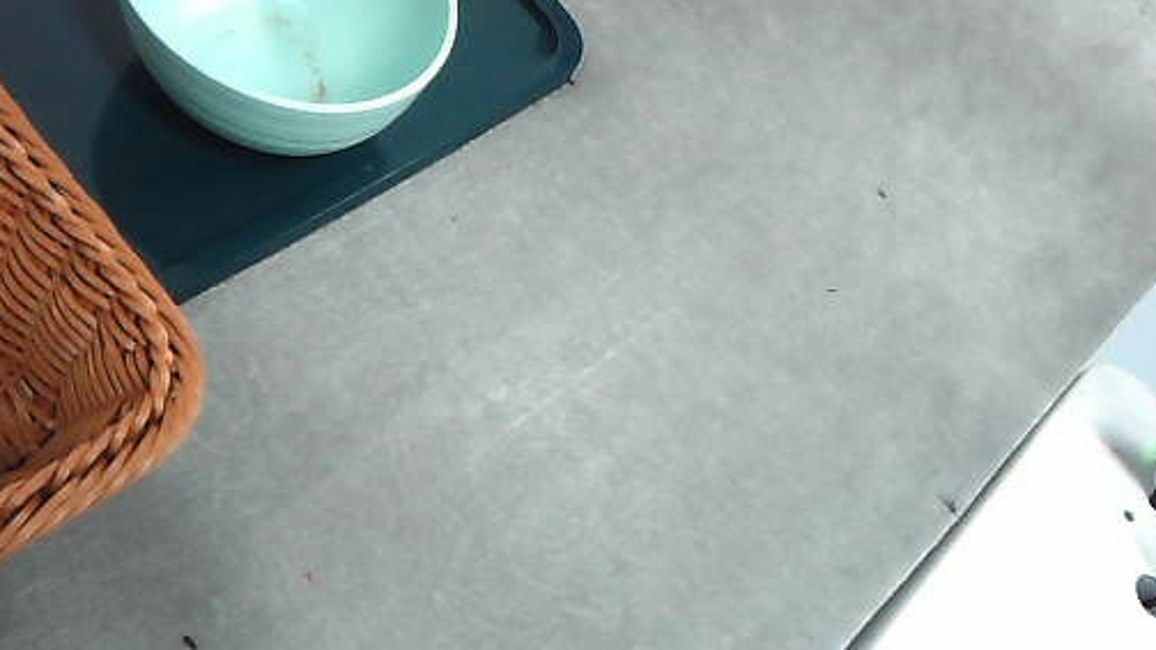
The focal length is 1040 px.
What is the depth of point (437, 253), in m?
0.41
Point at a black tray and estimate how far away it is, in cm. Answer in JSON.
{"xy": [203, 205], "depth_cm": 38.0}
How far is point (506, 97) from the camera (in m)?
0.45
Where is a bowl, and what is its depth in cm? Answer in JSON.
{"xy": [295, 21], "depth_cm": 42.3}
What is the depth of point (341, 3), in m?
0.42
